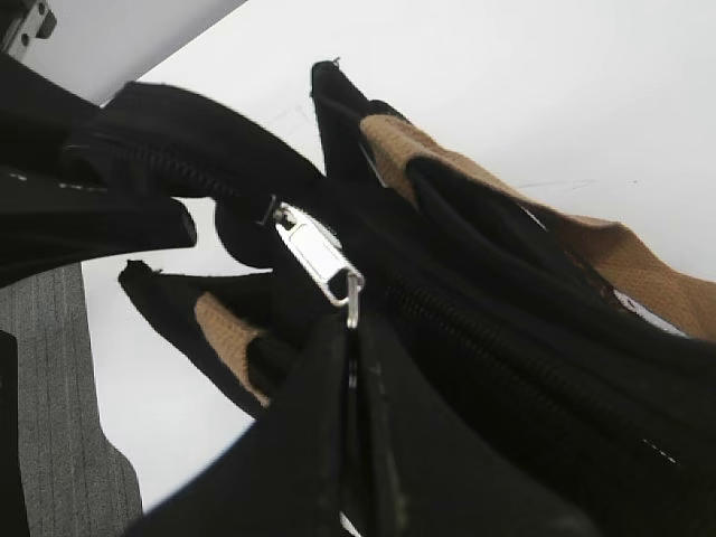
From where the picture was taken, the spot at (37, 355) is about 148.5 cm away.
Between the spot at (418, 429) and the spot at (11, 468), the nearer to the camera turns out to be the spot at (418, 429).
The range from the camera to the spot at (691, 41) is 32.5 cm.
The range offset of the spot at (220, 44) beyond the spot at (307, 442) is 47.0 cm.
